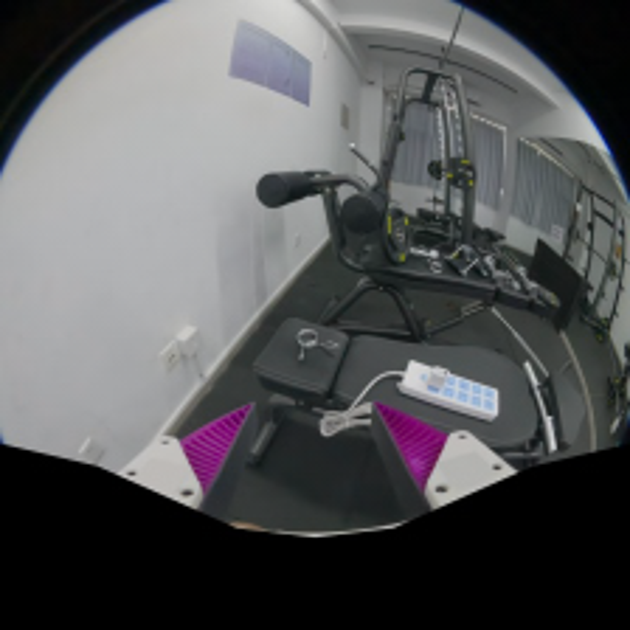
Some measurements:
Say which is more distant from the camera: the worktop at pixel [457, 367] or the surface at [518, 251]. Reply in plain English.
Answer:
That's the surface at [518, 251].
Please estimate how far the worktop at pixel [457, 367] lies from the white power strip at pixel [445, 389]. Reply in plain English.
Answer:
Best guess: 5.2 inches.
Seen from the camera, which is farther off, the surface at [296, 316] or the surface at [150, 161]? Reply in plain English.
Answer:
The surface at [296, 316] is further away.
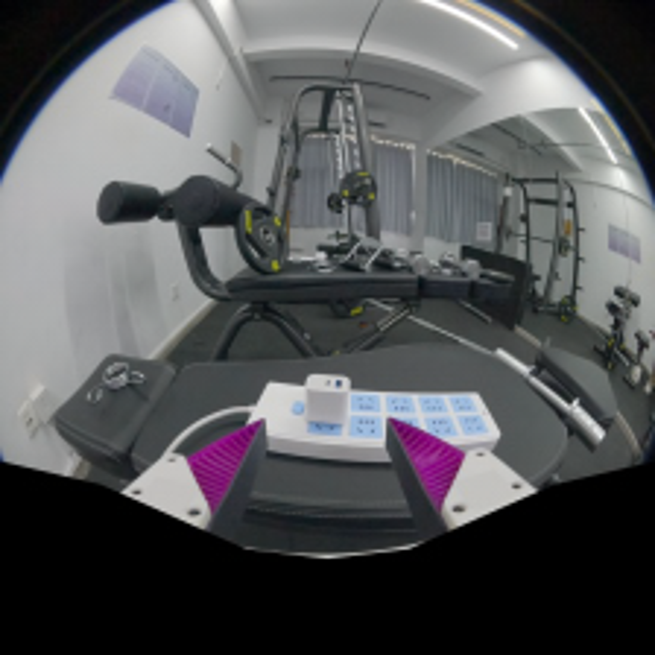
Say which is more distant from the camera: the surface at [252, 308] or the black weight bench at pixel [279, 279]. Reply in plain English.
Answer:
That's the surface at [252, 308].
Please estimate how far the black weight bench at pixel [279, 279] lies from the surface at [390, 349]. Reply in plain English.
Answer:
Best guess: 17.2 inches.
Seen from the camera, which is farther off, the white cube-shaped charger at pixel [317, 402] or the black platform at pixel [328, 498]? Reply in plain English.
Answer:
The white cube-shaped charger is further away.
